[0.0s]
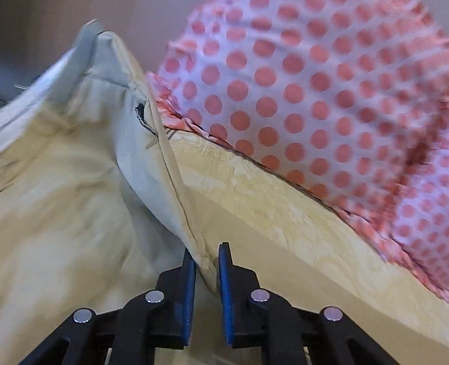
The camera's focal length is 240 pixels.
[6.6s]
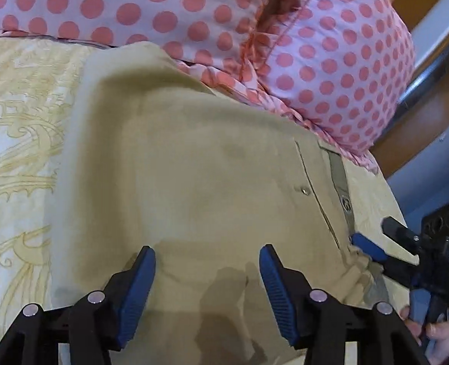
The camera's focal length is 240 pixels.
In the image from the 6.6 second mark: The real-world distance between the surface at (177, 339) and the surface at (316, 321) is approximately 2.8 inches.
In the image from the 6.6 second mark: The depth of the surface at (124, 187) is 4.7 inches.
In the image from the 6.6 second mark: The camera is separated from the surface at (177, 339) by 3.9 inches.
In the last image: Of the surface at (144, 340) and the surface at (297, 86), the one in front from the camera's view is the surface at (144, 340).
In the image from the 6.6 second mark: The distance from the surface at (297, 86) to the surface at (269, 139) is 7.4 inches.
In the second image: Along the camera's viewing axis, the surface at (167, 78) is 6.9 inches out.
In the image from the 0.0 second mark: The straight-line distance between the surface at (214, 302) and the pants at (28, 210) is 6.6 inches.
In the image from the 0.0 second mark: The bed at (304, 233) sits 11.4 inches from the camera.
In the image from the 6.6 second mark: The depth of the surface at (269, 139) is 9.3 inches.
